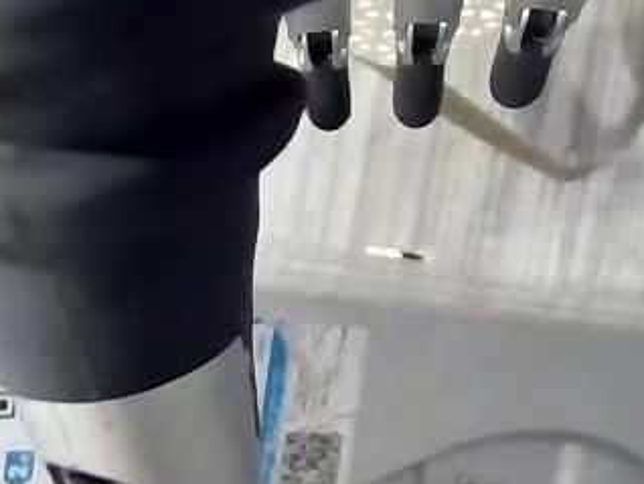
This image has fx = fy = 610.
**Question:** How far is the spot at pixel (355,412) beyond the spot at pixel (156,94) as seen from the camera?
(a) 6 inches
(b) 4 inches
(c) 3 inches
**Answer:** (a) 6 inches

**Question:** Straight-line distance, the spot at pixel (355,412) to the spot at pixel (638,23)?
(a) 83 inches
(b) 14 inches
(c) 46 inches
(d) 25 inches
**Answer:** (d) 25 inches

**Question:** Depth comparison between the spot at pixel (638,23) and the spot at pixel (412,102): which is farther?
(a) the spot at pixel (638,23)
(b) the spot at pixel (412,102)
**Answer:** (a) the spot at pixel (638,23)

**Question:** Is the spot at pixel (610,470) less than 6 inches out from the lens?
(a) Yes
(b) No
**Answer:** (b) No

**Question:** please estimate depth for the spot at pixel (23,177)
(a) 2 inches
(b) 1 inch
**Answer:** (a) 2 inches

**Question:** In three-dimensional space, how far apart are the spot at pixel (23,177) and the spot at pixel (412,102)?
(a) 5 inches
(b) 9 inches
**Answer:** (a) 5 inches

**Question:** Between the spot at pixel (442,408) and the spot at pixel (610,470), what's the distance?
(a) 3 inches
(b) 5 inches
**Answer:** (b) 5 inches

